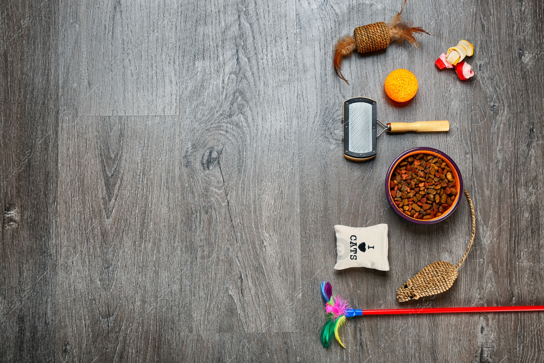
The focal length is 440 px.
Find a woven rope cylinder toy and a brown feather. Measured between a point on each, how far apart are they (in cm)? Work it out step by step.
Woven rope cylinder toy: at (371, 37), depth ≈ 68.7 cm
Brown feather: at (342, 52), depth ≈ 70.3 cm
Gap in the image plane ≈ 4.6 cm
Depth gap = 70.3 - 68.7 = 1.6 cm
Straight-line distance = √(gap in the image plane² + depth gap²) = √(4.6² + 1.6²) = 4.9 cm
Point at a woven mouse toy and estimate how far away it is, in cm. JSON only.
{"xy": [435, 273], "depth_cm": 68.1}
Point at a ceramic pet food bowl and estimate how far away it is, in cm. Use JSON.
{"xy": [425, 190], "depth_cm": 66.5}
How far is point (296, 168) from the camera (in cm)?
70.9
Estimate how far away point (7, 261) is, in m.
0.701
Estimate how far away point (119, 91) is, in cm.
71.5
